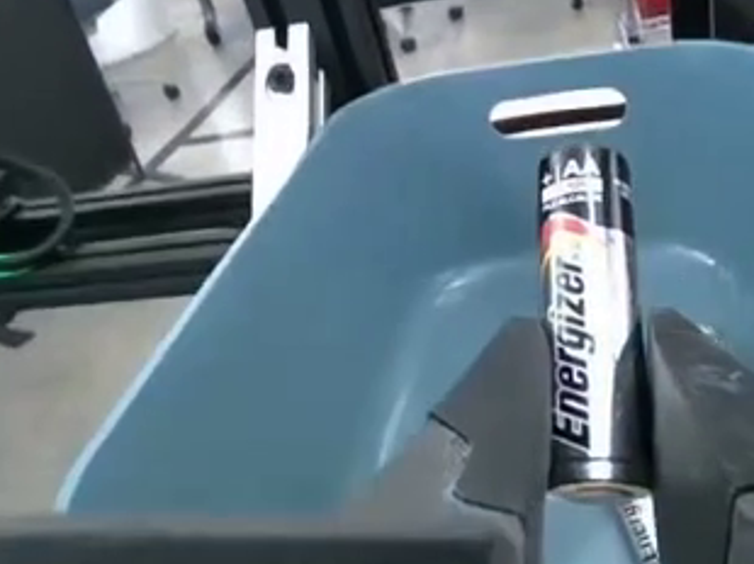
how far and which way, in camera directions (left/right, up/down, forward/back), is the silver-and-black AA battery at (604, 458) from the teal tray at (370, 280)? Report lengths in centimeters. 5.2 centimetres right / 0.6 centimetres down / 17.6 centimetres back.
Is the silver-and-black AA battery less than 2.3 centimetres wide? Answer yes or no. Yes.
